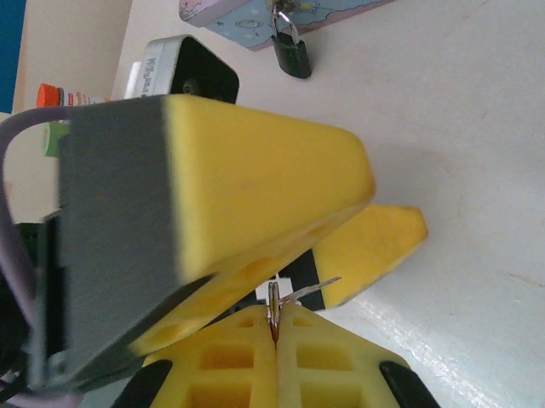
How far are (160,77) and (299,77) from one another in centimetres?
14.9

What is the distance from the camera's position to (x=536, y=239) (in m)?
0.158

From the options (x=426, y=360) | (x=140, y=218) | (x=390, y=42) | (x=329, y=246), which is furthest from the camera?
(x=390, y=42)

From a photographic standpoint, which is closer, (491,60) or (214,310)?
(214,310)

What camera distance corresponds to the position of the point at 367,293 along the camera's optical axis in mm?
220

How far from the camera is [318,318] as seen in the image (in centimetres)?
8.2

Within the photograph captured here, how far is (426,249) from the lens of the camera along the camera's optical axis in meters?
0.194

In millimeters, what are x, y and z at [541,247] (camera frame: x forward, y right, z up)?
(157, 128, -21)

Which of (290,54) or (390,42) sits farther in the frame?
(290,54)

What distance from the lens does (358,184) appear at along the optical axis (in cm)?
6.4

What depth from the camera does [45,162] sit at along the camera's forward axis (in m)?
0.638

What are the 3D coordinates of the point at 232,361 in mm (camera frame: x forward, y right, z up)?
(74, -9, -35)

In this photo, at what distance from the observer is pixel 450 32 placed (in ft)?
0.628

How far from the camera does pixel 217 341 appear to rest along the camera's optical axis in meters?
0.072

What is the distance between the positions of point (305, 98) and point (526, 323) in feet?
0.666

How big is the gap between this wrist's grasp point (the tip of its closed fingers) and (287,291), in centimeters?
8.4

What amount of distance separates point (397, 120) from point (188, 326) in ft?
0.614

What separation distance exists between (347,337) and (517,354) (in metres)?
0.143

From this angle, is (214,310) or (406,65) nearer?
(214,310)

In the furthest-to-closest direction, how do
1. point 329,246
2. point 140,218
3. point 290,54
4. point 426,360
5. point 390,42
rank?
point 290,54
point 390,42
point 426,360
point 329,246
point 140,218

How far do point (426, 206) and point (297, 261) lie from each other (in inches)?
3.35

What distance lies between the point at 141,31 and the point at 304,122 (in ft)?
1.828

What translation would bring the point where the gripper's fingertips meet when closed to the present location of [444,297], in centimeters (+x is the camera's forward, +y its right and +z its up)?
(9.2, 9.6, -1.9)

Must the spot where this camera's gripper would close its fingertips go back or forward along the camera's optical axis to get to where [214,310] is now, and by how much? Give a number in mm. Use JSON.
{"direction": "back", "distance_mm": 19}

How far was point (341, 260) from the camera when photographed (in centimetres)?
16.4

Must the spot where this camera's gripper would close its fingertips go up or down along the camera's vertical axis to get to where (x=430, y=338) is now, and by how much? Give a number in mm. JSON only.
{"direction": "down", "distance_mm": 44}

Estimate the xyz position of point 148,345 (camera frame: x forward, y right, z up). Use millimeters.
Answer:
(69, -25, -29)
